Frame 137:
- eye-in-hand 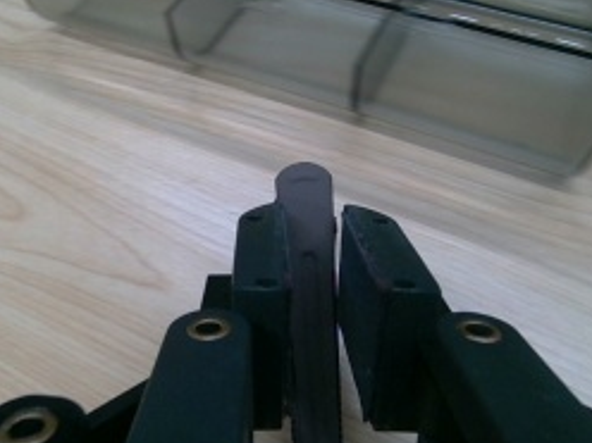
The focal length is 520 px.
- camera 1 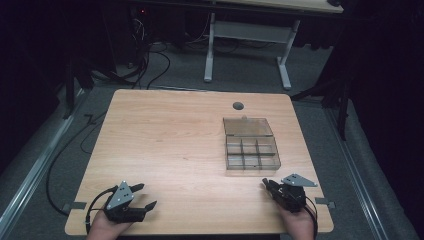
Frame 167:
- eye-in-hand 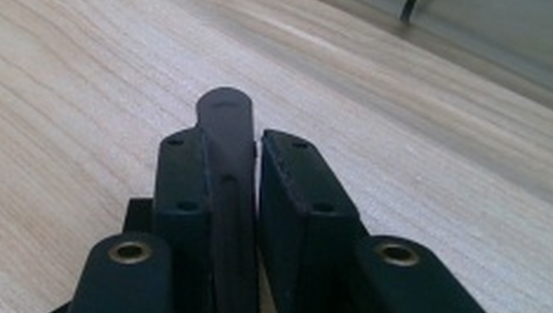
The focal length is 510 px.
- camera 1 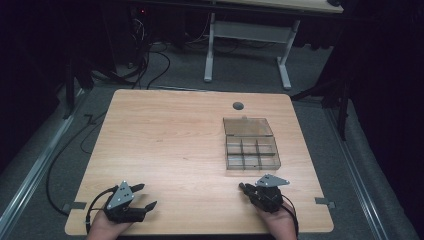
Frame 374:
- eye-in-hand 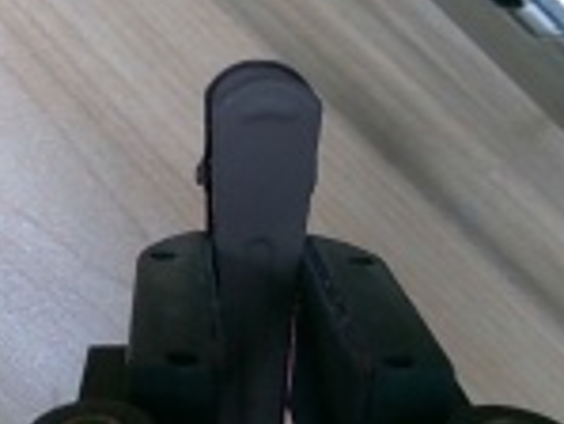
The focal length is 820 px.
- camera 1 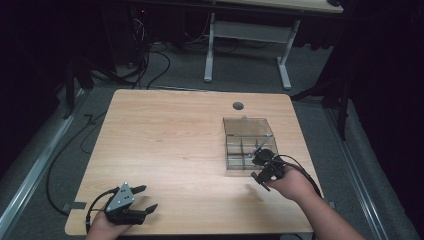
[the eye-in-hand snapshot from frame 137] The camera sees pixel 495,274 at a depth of 131mm.
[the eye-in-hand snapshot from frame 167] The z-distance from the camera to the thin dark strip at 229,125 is 106mm.
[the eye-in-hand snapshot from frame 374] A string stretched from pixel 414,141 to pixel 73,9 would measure 64mm.
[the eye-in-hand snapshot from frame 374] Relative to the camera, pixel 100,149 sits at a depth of 145mm.
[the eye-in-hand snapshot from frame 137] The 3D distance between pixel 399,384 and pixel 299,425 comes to 21mm.
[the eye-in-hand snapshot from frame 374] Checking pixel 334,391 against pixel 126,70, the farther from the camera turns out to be pixel 126,70.
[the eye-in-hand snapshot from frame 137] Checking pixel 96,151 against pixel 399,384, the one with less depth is pixel 399,384.
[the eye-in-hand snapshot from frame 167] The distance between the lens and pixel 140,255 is 70mm.
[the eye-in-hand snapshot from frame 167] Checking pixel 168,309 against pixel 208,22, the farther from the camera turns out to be pixel 208,22.
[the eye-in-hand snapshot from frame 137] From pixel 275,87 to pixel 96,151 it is 60mm.
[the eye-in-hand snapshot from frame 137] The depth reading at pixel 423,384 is 76mm.
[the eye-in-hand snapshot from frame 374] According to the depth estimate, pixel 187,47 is 144mm from the camera.
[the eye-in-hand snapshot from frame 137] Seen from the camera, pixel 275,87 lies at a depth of 169mm.
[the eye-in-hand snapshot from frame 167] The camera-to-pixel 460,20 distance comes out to 154mm.
